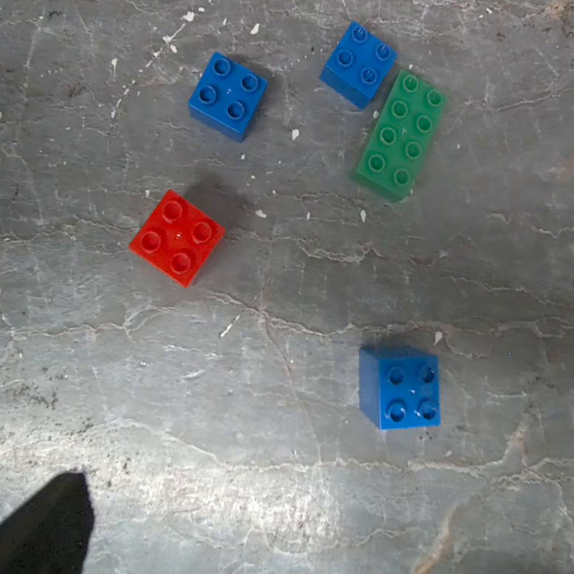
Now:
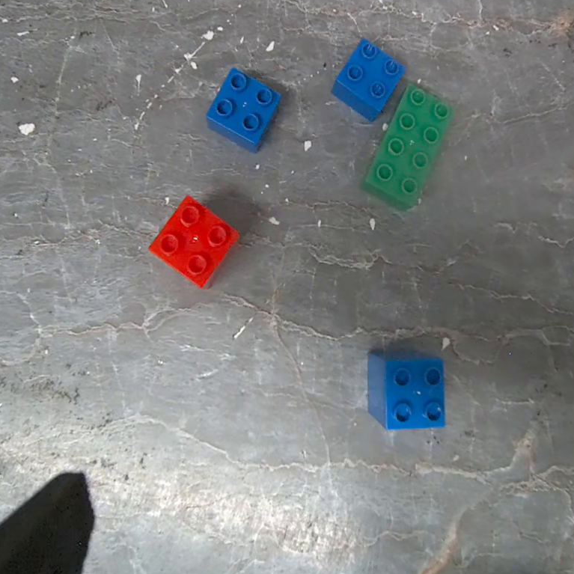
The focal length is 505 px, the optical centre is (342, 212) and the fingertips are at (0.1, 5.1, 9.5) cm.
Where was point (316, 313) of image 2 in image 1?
[305, 310]
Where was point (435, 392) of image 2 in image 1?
[429, 390]
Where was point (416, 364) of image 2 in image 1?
[410, 363]
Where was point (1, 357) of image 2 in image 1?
out of view
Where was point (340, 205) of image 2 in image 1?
[330, 196]
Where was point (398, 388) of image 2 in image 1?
[392, 387]
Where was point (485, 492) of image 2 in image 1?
[478, 486]
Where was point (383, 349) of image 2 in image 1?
[374, 345]
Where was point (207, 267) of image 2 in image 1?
[192, 265]
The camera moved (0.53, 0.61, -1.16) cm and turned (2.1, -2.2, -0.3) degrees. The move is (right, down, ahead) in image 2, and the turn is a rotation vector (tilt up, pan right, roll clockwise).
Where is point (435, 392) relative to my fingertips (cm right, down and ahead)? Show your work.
In image 1: (429, 390)
Lens distortion: small
Corrected for the turn = (429, 390) rotated by (-2.1, 2.2, 0.3) degrees = (449, 413)
Disparity in y = 413 − 392 = 21 px
Pixels from centre = 413 − 212 = 201 px
Depth = (focal length × move down − pixels from centre × move ahead) ÷ disparity = (505 × 0.61 − 201 × (-1.16)) ÷ 21 = (308.05 − (-233.16)) ÷ 21 = 541.21 ÷ 21 = 25.8 cm
Right of the camera ≈ 4.8 cm
Down from the camera ≈ 8.6 cm
Offset = (right, down, depth) − fingertips = (4.8, 8.6, 25.8) − (0.1, 5.1, 9.5) = (4.7, 3.5, 16.3) cm
Would closing now pinch that exact spot? no
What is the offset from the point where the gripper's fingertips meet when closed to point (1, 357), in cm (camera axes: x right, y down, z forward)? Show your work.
In image 1: out of view, so can't triangulate
Depth by eye ≈ 26.1 cm
Right of the camera ≈ -17.6 cm
Down from the camera ≈ 7.0 cm
Offset = (right, down, depth) − fingertips = (-17.6, 7.0, 26.1) − (0.1, 5.1, 9.5) = (-17.7, 1.9, 16.6) cm
Would closing now pinch that exact spot? no
